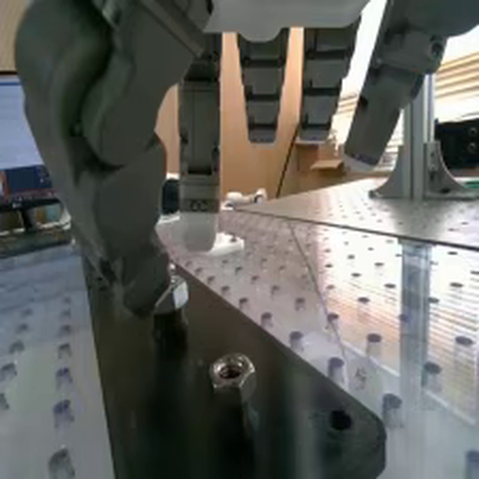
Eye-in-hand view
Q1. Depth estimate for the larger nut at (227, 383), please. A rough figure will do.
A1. 8 centimeters.

